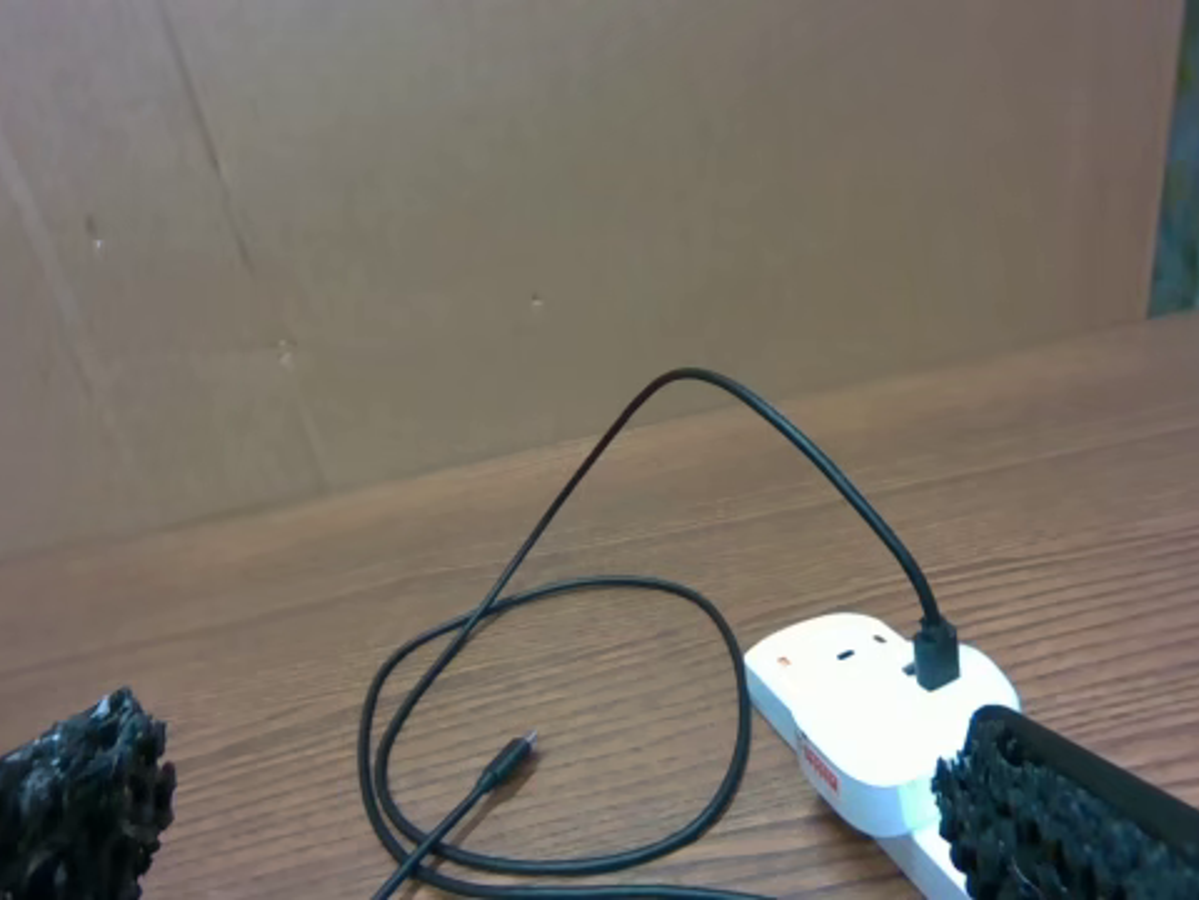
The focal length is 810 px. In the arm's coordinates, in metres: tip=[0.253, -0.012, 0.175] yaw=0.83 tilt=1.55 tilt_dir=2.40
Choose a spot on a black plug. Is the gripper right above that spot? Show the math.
Black plug: at (935, 641)
Going straight down, the gripper lands: below the picture
Error right in the picture ≈ 0.094 m
Error up in the picture ≈ 0.133 m
Picture right, in the arm's axes = (cos(yaw), sin(yaw)) = (cos(0.83), sin(0.83)) = (0.675, 0.738)
Picture up, in the arm's axes = (-sin(yaw), cos(yaw)) = (-0.738, 0.675)
Move = error right · picture right + error up · picture up = 0.094 · (0.675, 0.738) + 0.133 · (-0.738, 0.675) = (-0.035, 0.159) m
New position = tip + move = (0.253, -0.012) + (-0.035, 0.159) = (0.218, 0.147) m
Length of the move = √((-0.035)² + 0.159²) = 0.163 m
Lined up (within 0.02 m)? 0.163 ≥ 0.02, so no
